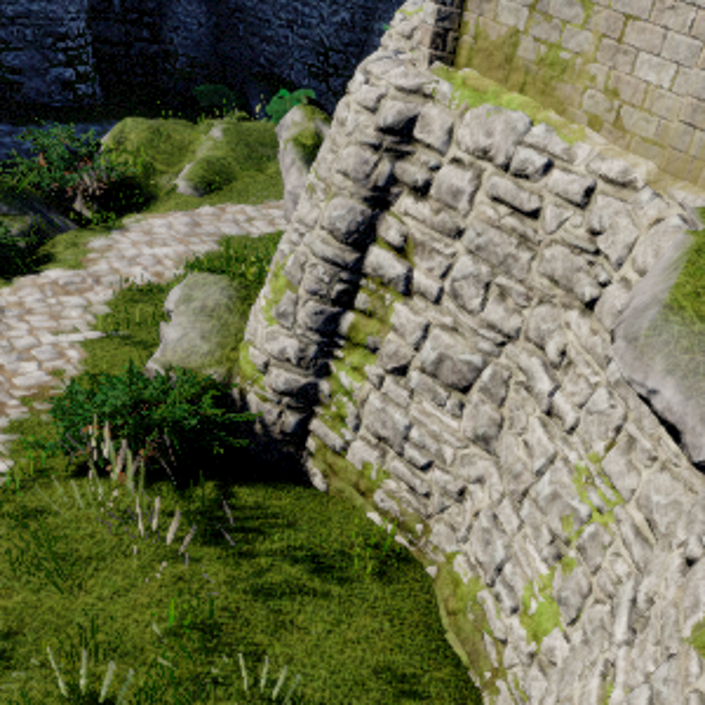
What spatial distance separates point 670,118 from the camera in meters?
6.03

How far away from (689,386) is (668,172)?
10.1 feet

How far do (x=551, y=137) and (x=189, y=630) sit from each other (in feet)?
17.7

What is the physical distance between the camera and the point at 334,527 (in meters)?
8.20

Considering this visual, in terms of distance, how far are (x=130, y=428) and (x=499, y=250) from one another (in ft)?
14.3

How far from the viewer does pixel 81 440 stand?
28.1 feet

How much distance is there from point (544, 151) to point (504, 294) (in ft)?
4.12

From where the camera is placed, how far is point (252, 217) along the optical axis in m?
18.0

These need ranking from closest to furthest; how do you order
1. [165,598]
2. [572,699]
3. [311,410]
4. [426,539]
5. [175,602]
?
[572,699], [175,602], [165,598], [426,539], [311,410]

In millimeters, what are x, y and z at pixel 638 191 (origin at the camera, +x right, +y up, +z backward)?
(2345, 1277, -6159)

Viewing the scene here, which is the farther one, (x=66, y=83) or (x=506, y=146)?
(x=66, y=83)

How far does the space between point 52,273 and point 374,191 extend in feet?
27.2

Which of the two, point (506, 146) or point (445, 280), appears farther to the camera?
point (445, 280)

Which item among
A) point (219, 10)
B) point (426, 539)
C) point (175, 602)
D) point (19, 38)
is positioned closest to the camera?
point (175, 602)

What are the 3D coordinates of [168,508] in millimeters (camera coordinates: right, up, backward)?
(-1911, -1710, -8192)

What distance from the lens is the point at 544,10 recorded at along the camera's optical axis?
22.6 feet

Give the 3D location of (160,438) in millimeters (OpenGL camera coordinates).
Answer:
(-2061, -1018, -8703)

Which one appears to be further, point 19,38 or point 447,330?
point 19,38

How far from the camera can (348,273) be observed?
838 cm

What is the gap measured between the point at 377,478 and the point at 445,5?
468cm

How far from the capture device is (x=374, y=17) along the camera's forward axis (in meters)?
31.4

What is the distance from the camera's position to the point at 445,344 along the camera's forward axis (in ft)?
24.7

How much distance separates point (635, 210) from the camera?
236 inches
